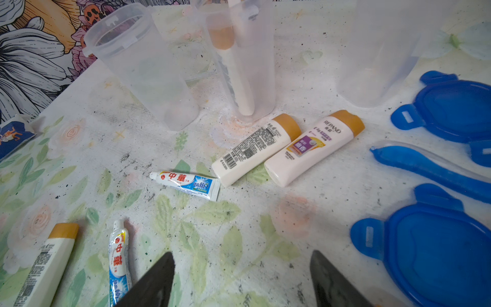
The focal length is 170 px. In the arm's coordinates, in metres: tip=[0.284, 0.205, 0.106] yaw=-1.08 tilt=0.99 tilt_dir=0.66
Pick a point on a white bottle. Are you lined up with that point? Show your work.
White bottle: at (341, 126)
Spot straight below the gripper: (265, 260)
Offset right in the image ~ 0.098 m
Offset up in the image ~ 0.126 m
Image right, in the arm's axes = (cos(yaw), sin(yaw)) = (cos(-1.08), sin(-1.08)) = (0.471, -0.882)
Image up, in the arm's axes = (-sin(yaw), cos(yaw)) = (0.882, 0.471)
Move = offset right * image right + offset up * image up = 0.098 * (0.471, -0.882) + 0.126 * (0.882, 0.471) = (0.157, -0.027) m
New position = tip + move = (0.284, 0.205) + (0.157, -0.027) = (0.441, 0.178) m
Distance to move = sqrt(0.157**2 + (-0.027)**2) = 0.159 m
Lined up (within 0.02 m)? 0.159 >= 0.02, so no
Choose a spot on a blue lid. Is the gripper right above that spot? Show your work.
Blue lid: at (432, 244)
Spot straight below the gripper: (265, 260)
Offset right in the image ~ 0.146 m
Offset up in the image ~ 0.012 m
Image right, in the arm's axes = (cos(yaw), sin(yaw)) = (cos(-1.08), sin(-1.08)) = (0.471, -0.882)
Image up, in the arm's axes = (-sin(yaw), cos(yaw)) = (0.882, 0.471)
Move = offset right * image right + offset up * image up = 0.146 * (0.471, -0.882) + 0.012 * (0.882, 0.471) = (0.079, -0.123) m
New position = tip + move = (0.284, 0.205) + (0.079, -0.123) = (0.363, 0.082) m
Distance to move = sqrt(0.079**2 + (-0.123)**2) = 0.146 m
Lined up (within 0.02 m)? 0.146 >= 0.02, so no
